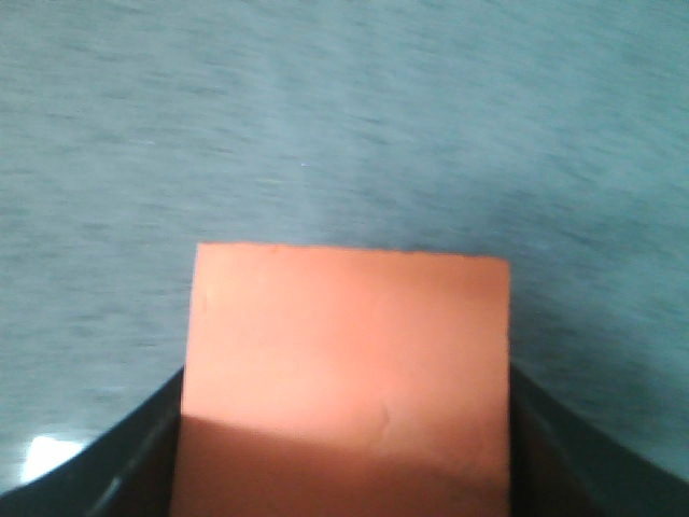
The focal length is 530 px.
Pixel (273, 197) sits 0.21 m from the camera.
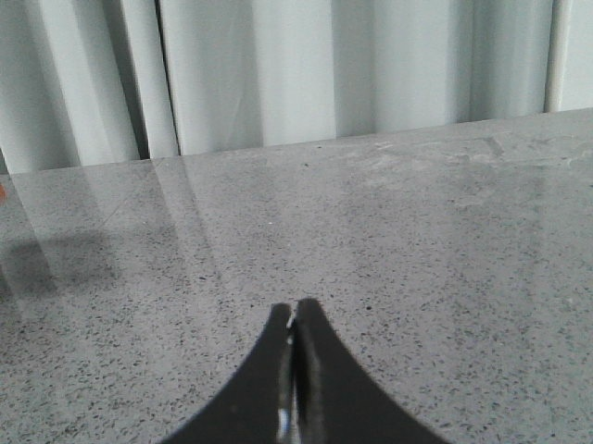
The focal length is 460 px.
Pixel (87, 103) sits 0.64 m from the camera.
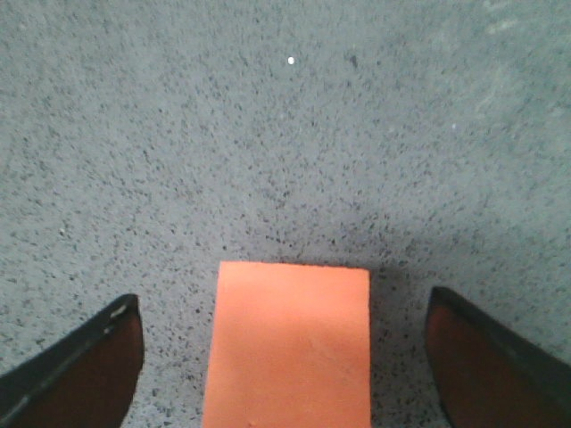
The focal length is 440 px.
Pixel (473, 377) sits 0.09 m from the camera.
